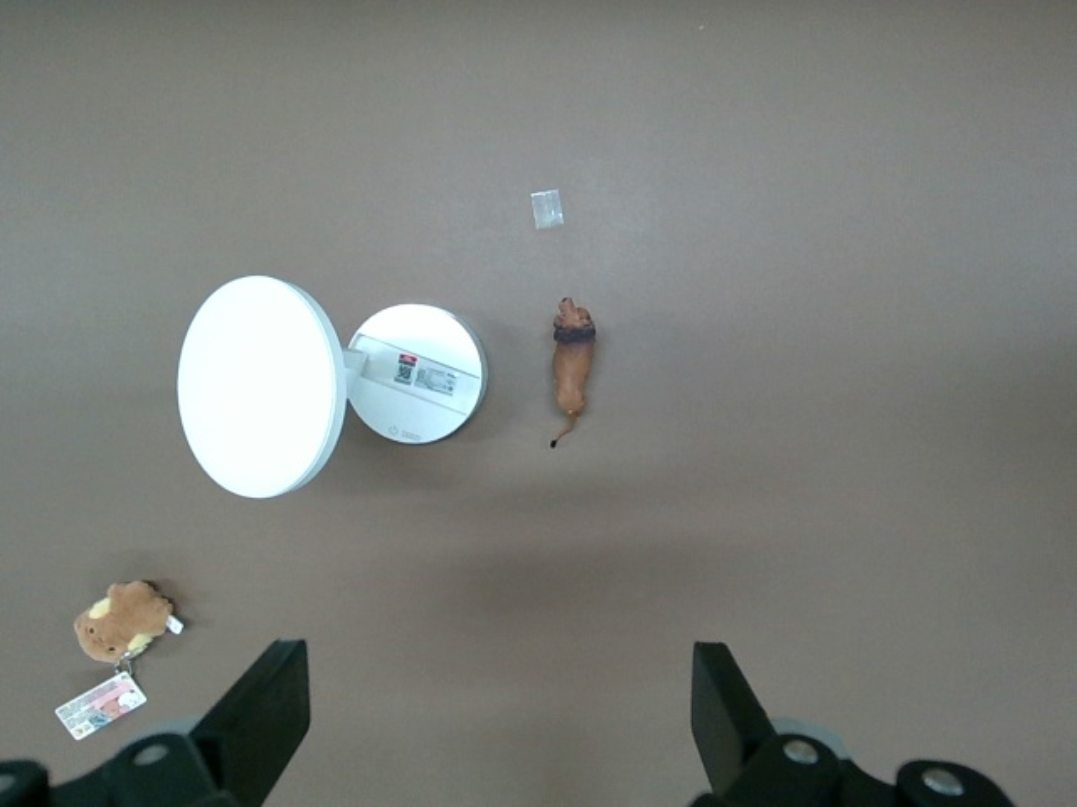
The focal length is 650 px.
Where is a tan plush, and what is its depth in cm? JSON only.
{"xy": [122, 622], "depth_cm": 58.9}
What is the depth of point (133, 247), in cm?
57.7
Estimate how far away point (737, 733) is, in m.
0.114
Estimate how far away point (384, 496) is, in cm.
59.4
